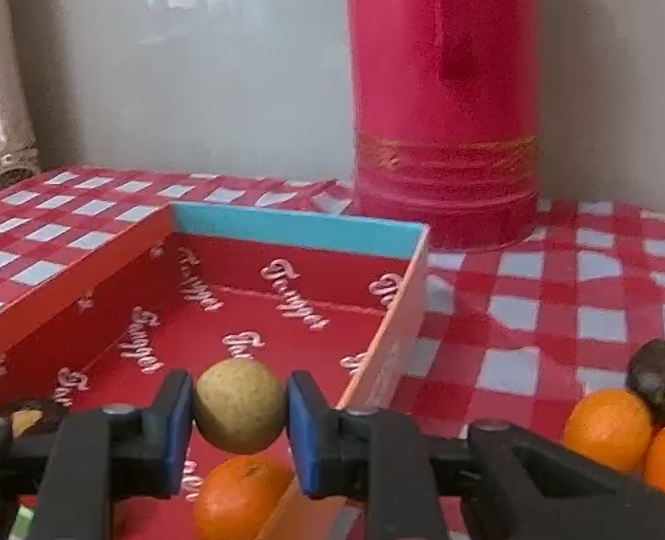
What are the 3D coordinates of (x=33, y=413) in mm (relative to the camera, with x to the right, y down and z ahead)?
(-120, 61, 220)

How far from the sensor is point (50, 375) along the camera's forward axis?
0.911 ft

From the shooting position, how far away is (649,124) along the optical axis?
1.528 feet

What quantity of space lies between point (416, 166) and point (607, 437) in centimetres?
24.6

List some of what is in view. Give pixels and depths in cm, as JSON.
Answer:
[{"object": "small round tan fruit", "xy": [240, 405], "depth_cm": 12.3}, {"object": "box", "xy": [296, 229], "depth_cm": 34.9}, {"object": "dark fruit", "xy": [30, 415], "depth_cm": 21.7}]

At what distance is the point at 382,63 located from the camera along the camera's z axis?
0.391m

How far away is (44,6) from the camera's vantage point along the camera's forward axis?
0.640 meters

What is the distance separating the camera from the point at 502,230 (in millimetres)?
422

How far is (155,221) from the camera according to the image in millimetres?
355

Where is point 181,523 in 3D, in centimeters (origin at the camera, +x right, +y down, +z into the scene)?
(-5.5, 9.8, 21.1)

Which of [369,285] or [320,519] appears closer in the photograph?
[320,519]

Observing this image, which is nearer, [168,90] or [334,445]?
[334,445]

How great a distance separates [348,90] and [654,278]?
329mm

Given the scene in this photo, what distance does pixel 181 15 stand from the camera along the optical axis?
0.583 metres

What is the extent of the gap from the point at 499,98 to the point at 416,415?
0.224 metres

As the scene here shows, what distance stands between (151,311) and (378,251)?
0.141 meters

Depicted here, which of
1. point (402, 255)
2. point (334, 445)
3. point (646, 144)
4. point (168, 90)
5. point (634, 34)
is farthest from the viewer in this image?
point (168, 90)

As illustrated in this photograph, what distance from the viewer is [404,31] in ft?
1.204
